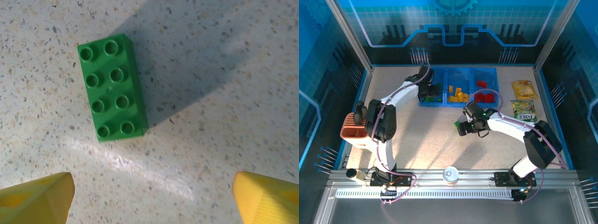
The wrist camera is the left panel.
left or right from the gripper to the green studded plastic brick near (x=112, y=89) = Left
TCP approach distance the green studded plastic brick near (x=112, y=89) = 1.5 in
